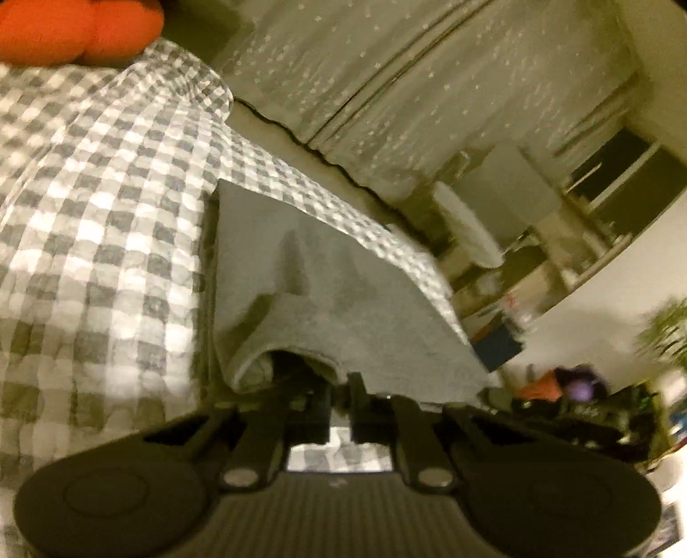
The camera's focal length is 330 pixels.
depth of the spot at pixel (113,146)
(in cm) Leave out the unit.
Answer: 20.4
how far is it the spot at pixel (394,253) to the spot at pixel (94,149)
(in cm) Leave out the unit.
Answer: 42.3
What is the depth value of the spot at pixel (620,285)? (in cm) Leave out the unit.
Answer: 147.0
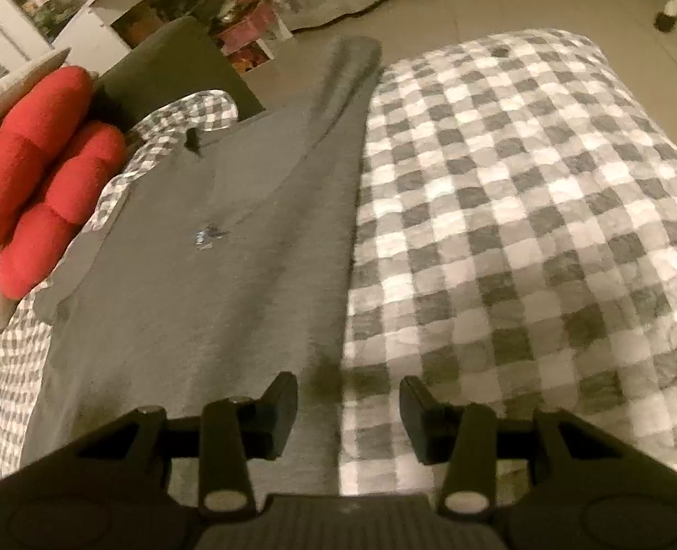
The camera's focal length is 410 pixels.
depth of the spot at pixel (401,62)
(in cm) Leave out the unit.
Answer: 36.1
how far is it the spot at pixel (176,232) to the spot at pixel (421,352)
(in cm) Leave out the unit.
Answer: 25.6
What is the depth value of the spot at pixel (24,394)? (in cm) Leave out the unit.
Answer: 41.4
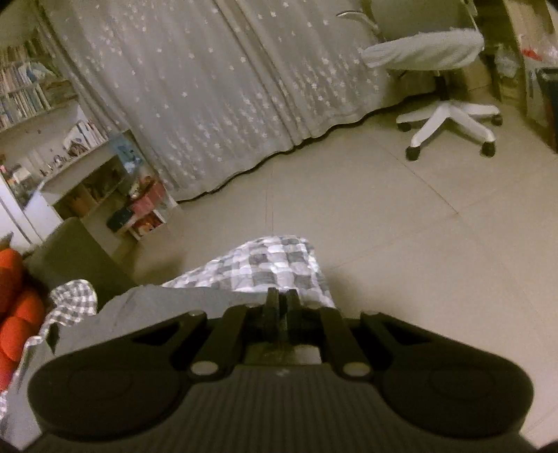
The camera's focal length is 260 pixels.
depth of the spot at pixel (293,47)
(in cm) Leave out the unit.
Answer: 121.8
how far is it the spot at pixel (478,83) to the spot at pixel (226,341)
(in cm) Leave out the unit.
Answer: 194.7
What is the depth value of the spot at pixel (186,208)? (in cm) Leave out the unit.
Answer: 172.6
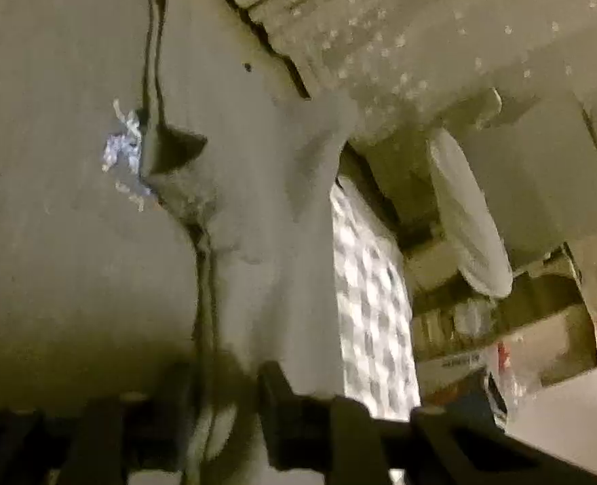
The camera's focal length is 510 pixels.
depth of the spot at pixel (500,305)
(in cm) Leave out the unit.
Answer: 184.2
how far is it the spot at pixel (451,315) to the spot at pixel (77,169)
(in cm) Leave out the unit.
Answer: 194.6
What is the depth value of the spot at pixel (353,51)? (in cm) Leave out the unit.
Answer: 174.1
